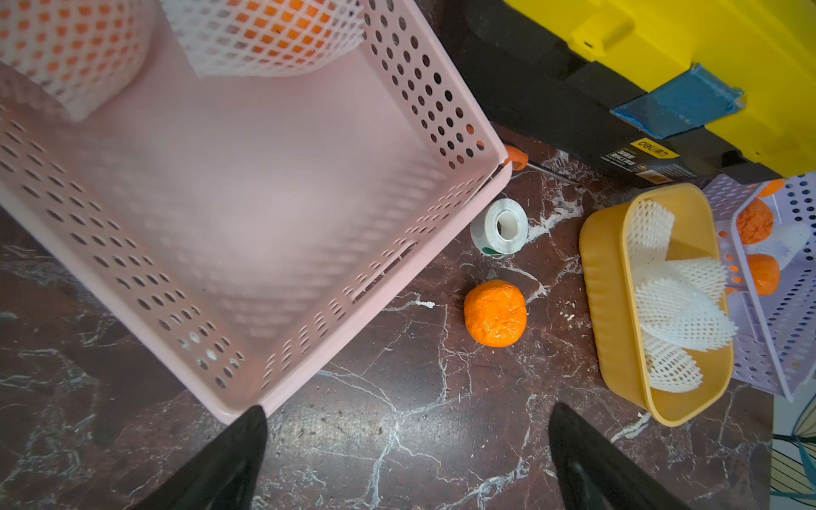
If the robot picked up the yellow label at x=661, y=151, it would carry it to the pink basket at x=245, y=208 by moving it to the left in the frame.
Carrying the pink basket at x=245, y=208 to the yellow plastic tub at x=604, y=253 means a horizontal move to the right in the frame.
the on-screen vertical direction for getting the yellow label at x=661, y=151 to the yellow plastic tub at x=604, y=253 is down
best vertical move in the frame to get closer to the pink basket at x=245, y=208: up
